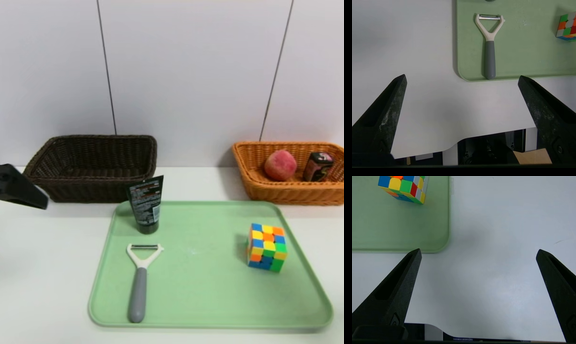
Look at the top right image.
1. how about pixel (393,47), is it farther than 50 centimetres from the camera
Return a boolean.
false
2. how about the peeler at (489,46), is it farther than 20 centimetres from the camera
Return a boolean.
true
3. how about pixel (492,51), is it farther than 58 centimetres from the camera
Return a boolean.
false
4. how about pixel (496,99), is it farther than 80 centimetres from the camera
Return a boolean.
false
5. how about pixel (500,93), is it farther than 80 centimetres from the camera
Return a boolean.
false
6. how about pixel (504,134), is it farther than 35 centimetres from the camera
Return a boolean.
true
